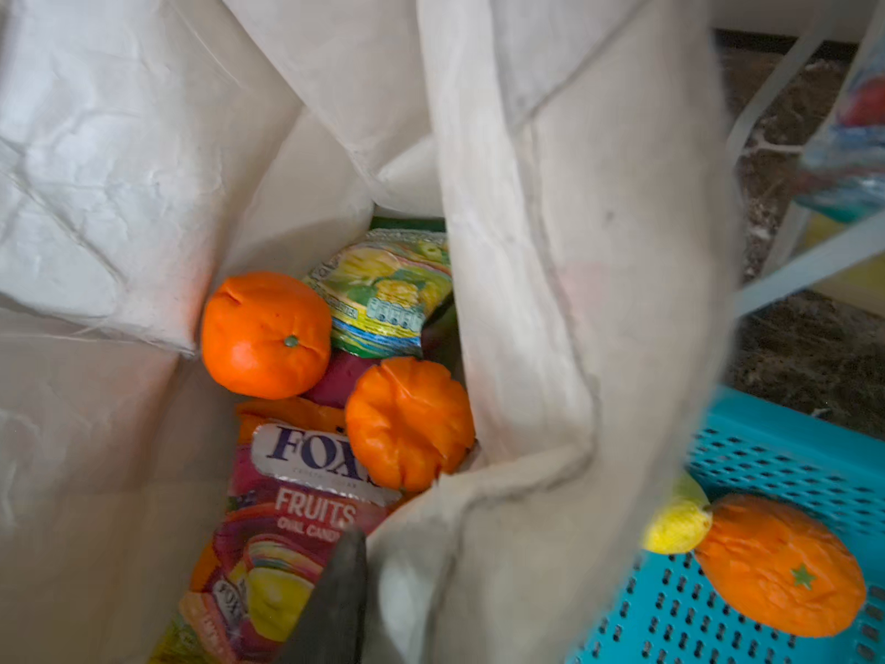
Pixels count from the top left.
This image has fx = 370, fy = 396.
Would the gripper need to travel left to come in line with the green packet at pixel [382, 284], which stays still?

Yes.

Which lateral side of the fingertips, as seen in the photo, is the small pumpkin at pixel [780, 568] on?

Right.

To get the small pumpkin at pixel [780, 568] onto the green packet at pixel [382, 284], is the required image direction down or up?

Up.

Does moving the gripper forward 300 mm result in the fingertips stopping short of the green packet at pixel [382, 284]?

No.

